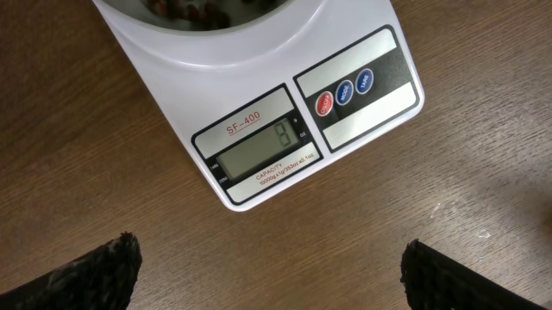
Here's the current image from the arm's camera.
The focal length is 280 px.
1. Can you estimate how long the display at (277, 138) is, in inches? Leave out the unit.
2.0
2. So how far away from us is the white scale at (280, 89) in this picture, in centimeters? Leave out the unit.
17.2
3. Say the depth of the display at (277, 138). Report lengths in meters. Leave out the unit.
0.180
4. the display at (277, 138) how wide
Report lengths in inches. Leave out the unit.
0.7
